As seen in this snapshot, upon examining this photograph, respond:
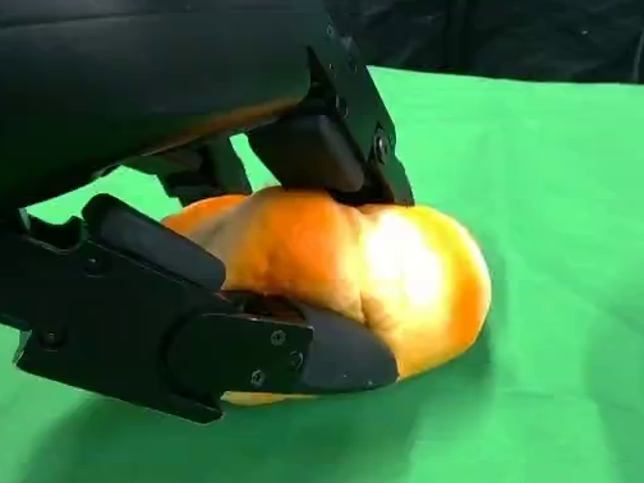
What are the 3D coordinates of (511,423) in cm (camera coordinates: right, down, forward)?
(5.2, 5.1, 13.9)

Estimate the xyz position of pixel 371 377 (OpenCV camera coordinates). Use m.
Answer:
(0.011, 0.032, 0.117)

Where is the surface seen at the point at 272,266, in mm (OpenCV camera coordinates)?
(-11, 6, 113)

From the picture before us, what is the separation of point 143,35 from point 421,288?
0.090m

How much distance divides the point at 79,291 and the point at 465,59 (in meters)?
0.722

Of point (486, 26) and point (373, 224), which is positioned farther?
point (486, 26)

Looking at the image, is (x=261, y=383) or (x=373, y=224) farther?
(x=373, y=224)

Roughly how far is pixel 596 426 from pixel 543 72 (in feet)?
2.151

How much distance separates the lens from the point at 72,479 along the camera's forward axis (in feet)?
0.426

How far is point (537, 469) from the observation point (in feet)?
0.416

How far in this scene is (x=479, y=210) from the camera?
23.7 centimetres

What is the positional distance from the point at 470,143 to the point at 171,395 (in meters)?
0.258

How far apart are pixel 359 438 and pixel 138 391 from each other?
0.235 feet

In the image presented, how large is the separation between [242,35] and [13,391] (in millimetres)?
141

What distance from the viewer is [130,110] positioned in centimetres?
6.4

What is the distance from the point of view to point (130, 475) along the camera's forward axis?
130mm

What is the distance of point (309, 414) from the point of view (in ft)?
0.473

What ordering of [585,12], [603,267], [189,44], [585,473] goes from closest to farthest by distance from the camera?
[189,44]
[585,473]
[603,267]
[585,12]

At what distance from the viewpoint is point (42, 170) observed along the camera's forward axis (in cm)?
6.1

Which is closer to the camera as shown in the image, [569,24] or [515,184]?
[515,184]

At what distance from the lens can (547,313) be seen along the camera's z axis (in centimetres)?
17.6

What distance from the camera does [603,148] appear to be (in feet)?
0.945

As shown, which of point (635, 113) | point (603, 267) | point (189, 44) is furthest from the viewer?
point (635, 113)
